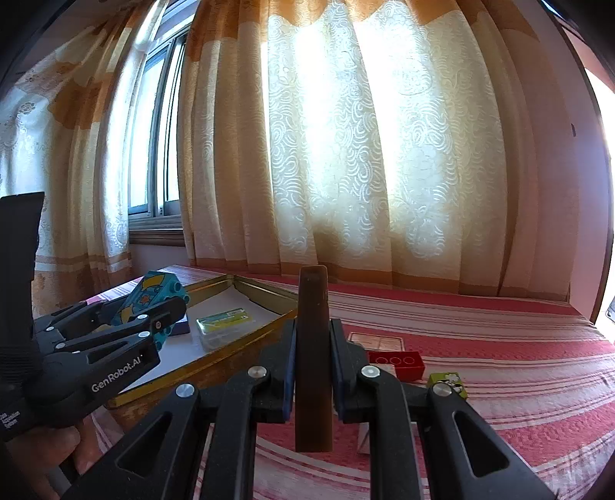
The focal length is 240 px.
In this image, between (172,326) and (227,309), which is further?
(227,309)

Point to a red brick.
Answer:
(398,364)

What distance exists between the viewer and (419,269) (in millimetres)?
457

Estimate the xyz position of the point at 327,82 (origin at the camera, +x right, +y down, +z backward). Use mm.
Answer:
(37, -394, -398)

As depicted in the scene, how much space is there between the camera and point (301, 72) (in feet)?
1.358

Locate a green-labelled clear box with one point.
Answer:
(225, 323)

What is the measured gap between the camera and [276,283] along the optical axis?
20.89 inches

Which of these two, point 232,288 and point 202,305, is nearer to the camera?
point 202,305

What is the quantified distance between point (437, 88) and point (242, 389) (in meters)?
0.534

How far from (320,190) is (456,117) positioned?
359 millimetres

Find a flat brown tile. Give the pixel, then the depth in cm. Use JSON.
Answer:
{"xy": [375, 340], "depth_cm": 28.1}

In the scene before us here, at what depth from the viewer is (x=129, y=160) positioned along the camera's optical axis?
2.517 feet

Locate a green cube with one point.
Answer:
(450, 383)

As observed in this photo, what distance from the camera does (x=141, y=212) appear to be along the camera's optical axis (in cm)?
86.9

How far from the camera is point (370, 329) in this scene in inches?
13.23

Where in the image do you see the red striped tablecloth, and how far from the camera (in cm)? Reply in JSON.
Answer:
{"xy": [500, 346], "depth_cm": 24.9}

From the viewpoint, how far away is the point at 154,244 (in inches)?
30.40

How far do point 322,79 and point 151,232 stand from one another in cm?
79.3

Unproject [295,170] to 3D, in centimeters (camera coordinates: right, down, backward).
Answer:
(-3.1, -19.7, -46.3)

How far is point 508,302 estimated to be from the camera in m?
0.374

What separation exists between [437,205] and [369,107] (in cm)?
23.2

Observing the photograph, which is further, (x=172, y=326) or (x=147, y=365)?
(x=172, y=326)
